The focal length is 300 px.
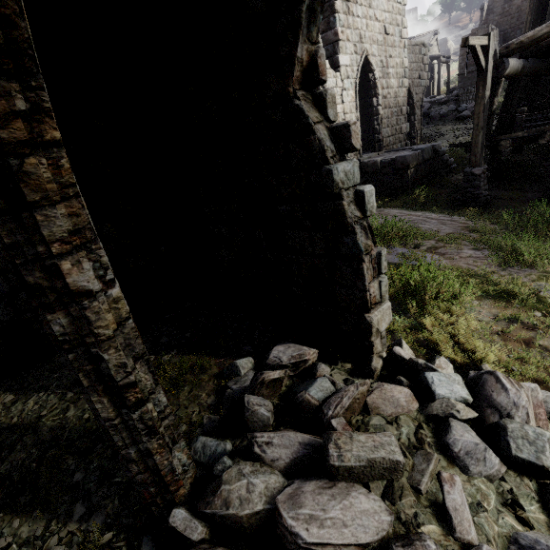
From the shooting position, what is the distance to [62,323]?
2.05m

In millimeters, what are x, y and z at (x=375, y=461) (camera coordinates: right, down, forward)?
(851, 1607, 2610)

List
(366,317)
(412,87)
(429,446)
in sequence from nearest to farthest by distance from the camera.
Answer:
(429,446), (366,317), (412,87)

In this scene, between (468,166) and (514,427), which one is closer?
(514,427)

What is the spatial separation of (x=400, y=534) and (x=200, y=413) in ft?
9.04

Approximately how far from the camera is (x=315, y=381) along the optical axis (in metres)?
3.67

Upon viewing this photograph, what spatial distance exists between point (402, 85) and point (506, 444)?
17267mm

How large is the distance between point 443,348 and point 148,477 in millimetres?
4218

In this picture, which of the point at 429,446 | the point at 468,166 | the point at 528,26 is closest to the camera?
the point at 429,446

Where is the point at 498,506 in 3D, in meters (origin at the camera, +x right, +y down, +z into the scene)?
(1.85, 1.93, 2.57)

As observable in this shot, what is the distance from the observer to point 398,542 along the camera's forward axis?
2.20m

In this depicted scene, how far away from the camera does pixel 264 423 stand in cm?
350

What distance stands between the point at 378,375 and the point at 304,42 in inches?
169

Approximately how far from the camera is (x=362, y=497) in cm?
251

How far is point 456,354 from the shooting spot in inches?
178

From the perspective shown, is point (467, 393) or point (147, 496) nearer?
point (147, 496)

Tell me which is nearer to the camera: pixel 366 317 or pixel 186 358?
pixel 366 317

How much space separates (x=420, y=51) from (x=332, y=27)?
35.0 feet

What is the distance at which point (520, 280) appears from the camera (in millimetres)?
5566

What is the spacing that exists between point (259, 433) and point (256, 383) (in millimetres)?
747

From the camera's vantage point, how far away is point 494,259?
674 cm

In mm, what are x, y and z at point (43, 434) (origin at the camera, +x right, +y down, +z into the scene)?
(-3427, 2358, 4332)

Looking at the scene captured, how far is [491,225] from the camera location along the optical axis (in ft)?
27.9
